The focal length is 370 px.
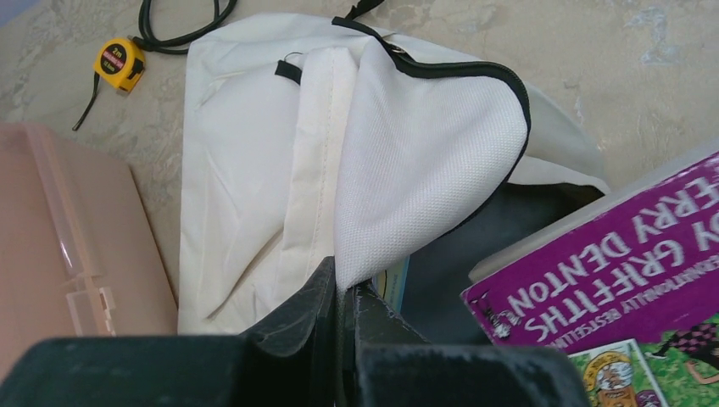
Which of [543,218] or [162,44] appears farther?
[162,44]

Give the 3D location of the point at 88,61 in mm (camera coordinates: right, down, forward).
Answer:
(-370, -193, 485)

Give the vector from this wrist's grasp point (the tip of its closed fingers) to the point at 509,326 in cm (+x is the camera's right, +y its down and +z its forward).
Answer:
(6.8, 2.6, 0.4)

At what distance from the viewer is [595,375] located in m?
0.144

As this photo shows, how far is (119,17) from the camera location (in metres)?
0.480

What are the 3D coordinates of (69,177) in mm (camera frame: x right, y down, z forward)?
(-280, -26, 344)

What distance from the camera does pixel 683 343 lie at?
13.3 cm

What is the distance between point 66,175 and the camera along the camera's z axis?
34.1 cm

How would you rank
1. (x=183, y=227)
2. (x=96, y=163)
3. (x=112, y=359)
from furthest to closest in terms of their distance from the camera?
(x=96, y=163)
(x=183, y=227)
(x=112, y=359)

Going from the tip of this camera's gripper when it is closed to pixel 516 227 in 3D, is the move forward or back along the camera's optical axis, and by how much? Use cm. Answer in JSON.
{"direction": "forward", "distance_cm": 18.1}

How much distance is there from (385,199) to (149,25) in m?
0.495

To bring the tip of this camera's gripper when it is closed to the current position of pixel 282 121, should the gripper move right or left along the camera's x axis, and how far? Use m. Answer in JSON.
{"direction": "left", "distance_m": 0.058}

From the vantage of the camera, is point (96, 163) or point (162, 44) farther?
point (162, 44)

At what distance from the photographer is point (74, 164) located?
35.7 centimetres

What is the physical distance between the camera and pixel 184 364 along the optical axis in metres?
0.032

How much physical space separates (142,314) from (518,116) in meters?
0.373

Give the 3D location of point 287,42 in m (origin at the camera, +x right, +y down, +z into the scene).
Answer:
(-0.065, -0.136, 0.305)

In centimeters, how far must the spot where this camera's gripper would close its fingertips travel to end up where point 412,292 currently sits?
21.6

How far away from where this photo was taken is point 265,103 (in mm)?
299

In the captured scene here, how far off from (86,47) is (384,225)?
57.2 centimetres

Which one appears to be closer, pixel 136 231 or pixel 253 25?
pixel 253 25

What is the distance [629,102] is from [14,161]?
541 mm

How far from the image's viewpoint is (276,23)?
0.329 m

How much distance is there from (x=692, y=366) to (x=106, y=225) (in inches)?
17.29

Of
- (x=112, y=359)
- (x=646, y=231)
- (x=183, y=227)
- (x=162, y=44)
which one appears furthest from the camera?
(x=162, y=44)

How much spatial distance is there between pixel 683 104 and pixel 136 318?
20.94 inches

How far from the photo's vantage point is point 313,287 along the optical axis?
107 millimetres
